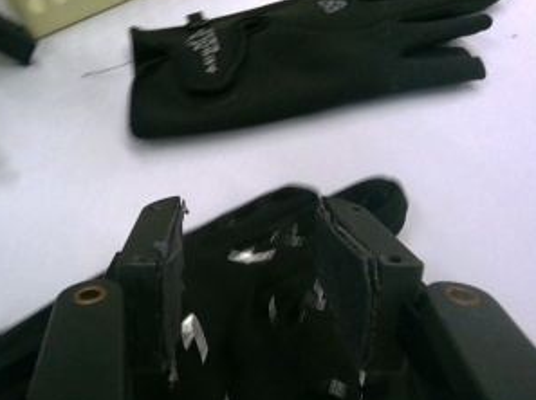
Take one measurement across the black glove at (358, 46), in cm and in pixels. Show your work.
Physical size ≈ 19.0 cm
Edge pixels: (133, 85), (489, 24)
Size in the image = √((489 - 133)² + (85 - 24)²) = 361 px
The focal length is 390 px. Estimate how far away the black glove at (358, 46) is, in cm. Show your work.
Distance from the camera = focal length × physical size / size in the image = 390 × 19.0 / 361 = 20.5 cm
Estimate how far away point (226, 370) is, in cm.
12.9
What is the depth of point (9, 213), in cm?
19.1
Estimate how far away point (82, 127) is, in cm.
21.6
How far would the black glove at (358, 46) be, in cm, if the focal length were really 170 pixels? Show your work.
Distance from the camera = focal length × physical size / size in the image = 170 × 19.0 / 361 = 8.9 cm
